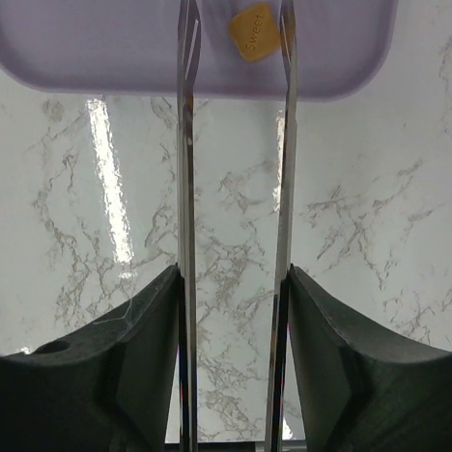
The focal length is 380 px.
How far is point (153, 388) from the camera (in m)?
0.098
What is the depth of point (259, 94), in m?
0.220
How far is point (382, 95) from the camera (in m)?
0.223
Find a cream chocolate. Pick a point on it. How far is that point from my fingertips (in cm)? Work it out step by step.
Where the fingertips would meet: pixel (232, 274), depth ≈ 14.9 cm
Cream chocolate: pixel (253, 31), depth ≈ 20.1 cm
Forward = object depth − fingertip depth = 20.1 − 14.9 = 5.2 cm
Right of the fingertips ≈ 1.0 cm
Down from the fingertips ≈ -12.2 cm
Total distance = √(forward² + right² + down²) = √(5.2² + 1.0² + (-12.2)²) = 13.3 cm
